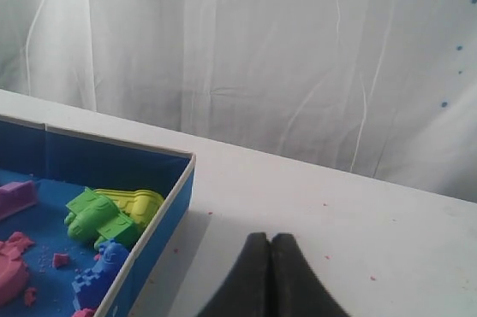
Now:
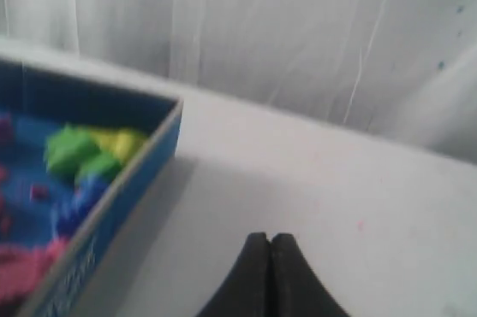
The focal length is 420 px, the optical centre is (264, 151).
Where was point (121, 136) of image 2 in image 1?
[137, 195]
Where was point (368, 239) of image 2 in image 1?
[381, 292]
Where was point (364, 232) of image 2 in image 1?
[376, 284]
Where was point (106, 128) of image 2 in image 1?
[123, 188]
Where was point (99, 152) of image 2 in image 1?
[117, 214]
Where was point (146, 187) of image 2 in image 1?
[161, 248]
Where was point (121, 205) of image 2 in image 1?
[139, 273]
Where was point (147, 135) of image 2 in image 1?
[163, 194]
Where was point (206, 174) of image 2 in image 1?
[219, 229]
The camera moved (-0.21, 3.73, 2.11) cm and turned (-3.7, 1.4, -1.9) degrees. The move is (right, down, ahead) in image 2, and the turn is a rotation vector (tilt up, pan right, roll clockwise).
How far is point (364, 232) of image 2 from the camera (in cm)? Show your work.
In image 1: (376, 284)
Lens distortion: small
Corrected for the turn = (376, 284) rotated by (3.7, -1.4, 1.9) degrees = (359, 257)
Parallax in y = 257 - 232 = 25 px
Pixels from centre = 257 - 151 = 106 px
Depth = (focal length * move down - pixels from centre * move ahead) / parallax = (420 * 3.73 - 106 * 2.11) / 25 = (1566.6 - 223.66) / 25 = 1342.94 / 25 = 53.7 cm
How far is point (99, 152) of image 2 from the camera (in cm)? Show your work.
In image 1: (117, 214)
Lens distortion: small
Corrected for the turn = (117, 214) rotated by (3.7, -1.4, 1.9) degrees = (105, 182)
Parallax in y = 182 - 152 = 30 px
Pixels from centre = 182 - 151 = 31 px
Depth = (focal length * move down - pixels from centre * move ahead) / parallax = (420 * 3.73 - 31 * 2.11) / 30 = (1566.6 - 65.41) / 30 = 1501.19 / 30 = 50.0 cm
